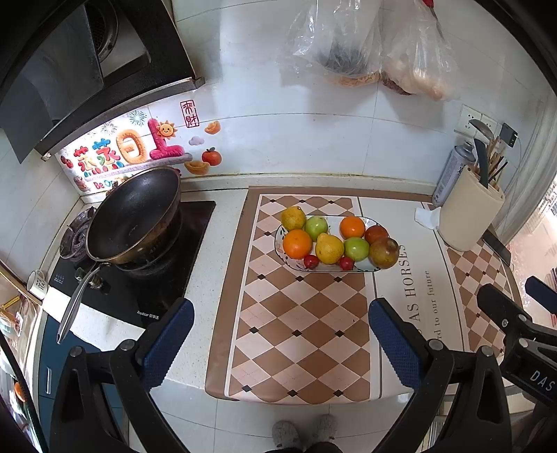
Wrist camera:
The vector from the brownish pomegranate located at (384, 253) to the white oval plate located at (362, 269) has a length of 68 millimeters.
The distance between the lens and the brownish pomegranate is 381 millimeters.
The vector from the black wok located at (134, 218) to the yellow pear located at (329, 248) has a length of 534 millimeters.
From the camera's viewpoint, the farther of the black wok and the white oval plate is the black wok.
